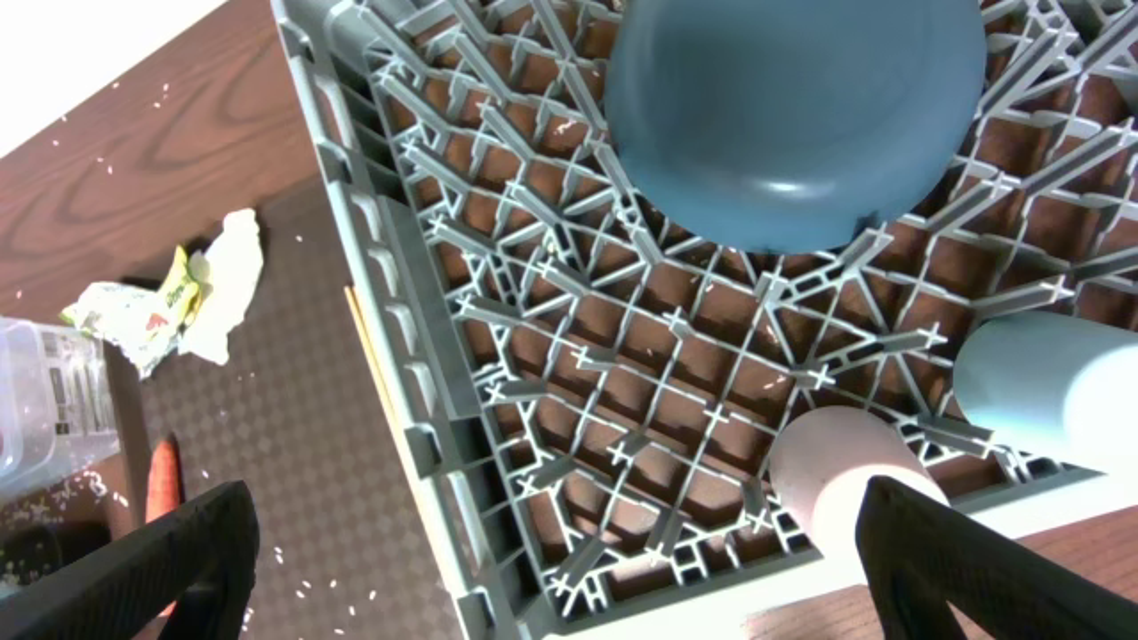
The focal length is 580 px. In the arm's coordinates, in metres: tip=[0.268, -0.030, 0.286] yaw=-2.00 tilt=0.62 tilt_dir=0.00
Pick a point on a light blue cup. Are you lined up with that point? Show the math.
Light blue cup: at (1044, 374)
Going straight down, the gripper lands at: (691, 427)
Gap right in the image: about 0.158 m
Gap up in the image: about 0.032 m
Image right, in the arm's axes = (cos(yaw), sin(yaw)) = (cos(-2.00), sin(-2.00)) = (-0.416, -0.909)
Image up, in the arm's axes = (-sin(yaw), cos(yaw)) = (0.909, -0.416)
Move = gap right * image right + gap up * image up = 0.158 * (-0.416, -0.909) + 0.032 * (0.909, -0.416) = (-0.037, -0.157) m
Goal = tip + move = (0.268, -0.030) + (-0.037, -0.157) = (0.231, -0.187) m
Distance to move = sqrt((-0.037)^2 + (-0.157)^2) = 0.161 m
Lined up (within 0.02 m)? 0.161 >= 0.02, so no
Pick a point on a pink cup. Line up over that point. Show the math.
Pink cup: at (840, 447)
Going straight down, the gripper lands at: (691, 427)
Gap right in the image: about 0.077 m
Gap up in the image: about -0.003 m
Image right, in the arm's axes = (cos(yaw), sin(yaw)) = (cos(-2.00), sin(-2.00)) = (-0.416, -0.909)
Image up, in the arm's axes = (-sin(yaw), cos(yaw)) = (0.909, -0.416)
Move = gap right * image right + gap up * image up = 0.077 * (-0.416, -0.909) + (-0.003) * (0.909, -0.416) = (-0.035, -0.069) m
Goal = tip + move = (0.268, -0.030) + (-0.035, -0.069) = (0.233, -0.099) m
Distance to move = sqrt((-0.035)^2 + (-0.069)^2) = 0.077 m
Lined up to begin with (within 0.02 m)? 0.077 >= 0.02, so no
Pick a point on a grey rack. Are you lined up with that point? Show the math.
Grey rack: at (436, 88)
Going straight down, the gripper lands at: (691, 427)
Gap right in the image: about -0.186 m
Gap up in the image: about 0.253 m
Image right, in the arm's axes = (cos(yaw), sin(yaw)) = (cos(-2.00), sin(-2.00)) = (-0.416, -0.909)
Image up, in the arm's axes = (-sin(yaw), cos(yaw)) = (0.909, -0.416)
Move = gap right * image right + gap up * image up = -0.186 * (-0.416, -0.909) + 0.253 * (0.909, -0.416) = (0.307, 0.064) m
Goal = tip + move = (0.268, -0.030) + (0.307, 0.064) = (0.575, 0.034) m
Distance to move = sqrt(0.307^2 + 0.064^2) = 0.314 m
Lined up (within 0.02 m)? 0.314 >= 0.02, so no
